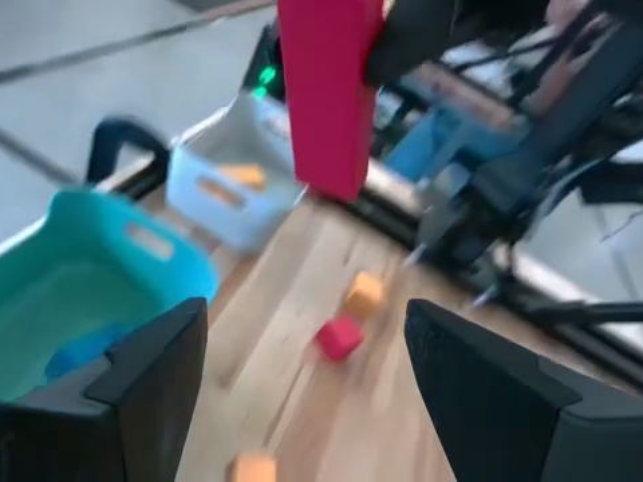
Please tell me the depth of the small blue block at column 82, row 350 as seen from the camera.
[1] 11.8 inches
[2] 6.4 inches
[3] 3.5 inches
[4] 21.8 inches
1
Now find how far the red block at column 339, row 339 is from the teal bin at column 103, row 269.
[1] 5.5 inches
[2] 8.6 inches
[3] 13.5 inches
2
How wide is the red block at column 339, row 339, for grasping purposes?
[1] 0.8 inches
[2] 1.6 inches
[3] 0.2 inches
[4] 0.4 inches
2
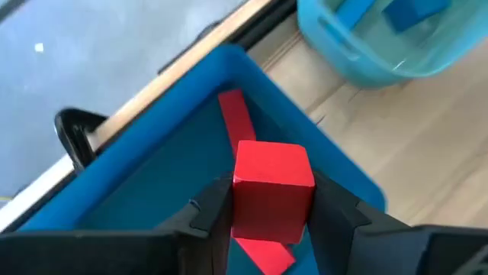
Please tell me the depth of the cube at column 273, row 186 as seen from the camera.
[1] 7.3 inches
[2] 1.5 inches
[3] 3.3 inches
3
Now find how far the cube at column 273, row 186 is from the blue block at column 406, row 11.
[1] 5.3 inches
[2] 10.2 inches
2
How wide is the cube at column 273, row 186, for grasping purposes?
[1] 1.7 inches
[2] 4.5 inches
[3] 2.8 inches
[4] 1.1 inches
4
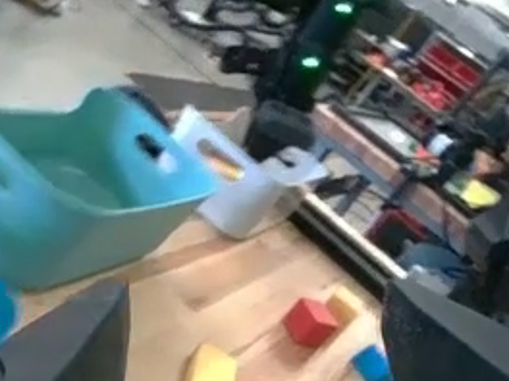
Please tell me the depth of the blue cube at column 371, row 362 as seen from the camera.
[1] 22.1 inches
[2] 11.2 inches
[3] 2.9 inches
[4] 5.7 inches
1
Now find how far the red block at column 311, row 324 is from the blue cube at column 371, row 362.
[1] 3.0 inches
[2] 4.4 inches
1
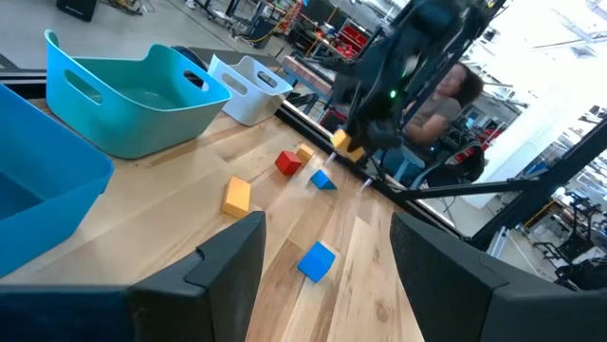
Please tell me the depth of the red block at column 287, row 161 as seen from the camera.
[1] 8.4 inches
[2] 13.3 inches
[3] 20.9 inches
3
Now find how far the red block at column 287, row 161 is from the orange block at column 237, row 199.
[1] 4.4 inches
[2] 6.7 inches
2
